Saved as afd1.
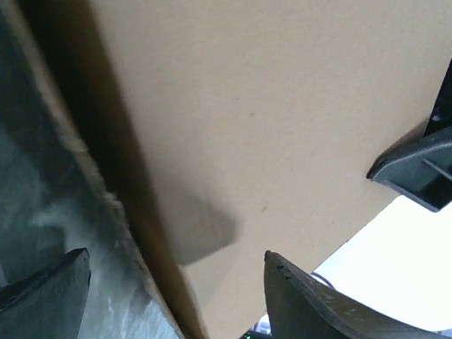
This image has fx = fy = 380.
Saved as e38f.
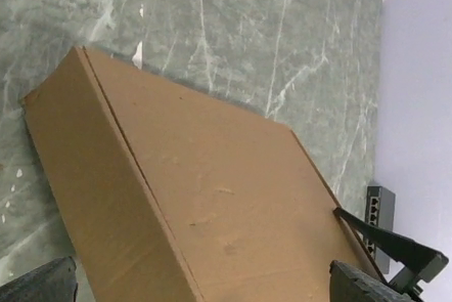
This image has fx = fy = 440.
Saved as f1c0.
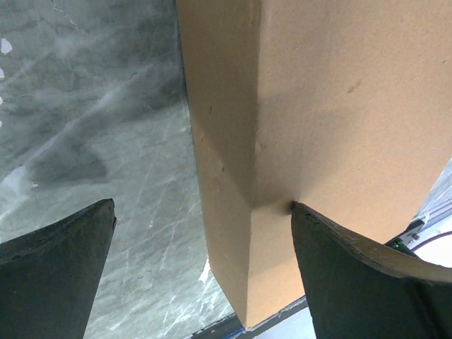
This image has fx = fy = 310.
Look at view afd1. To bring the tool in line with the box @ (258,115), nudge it right.
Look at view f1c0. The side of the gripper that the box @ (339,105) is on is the right.
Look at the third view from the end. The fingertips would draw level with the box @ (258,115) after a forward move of 0.024 metres.
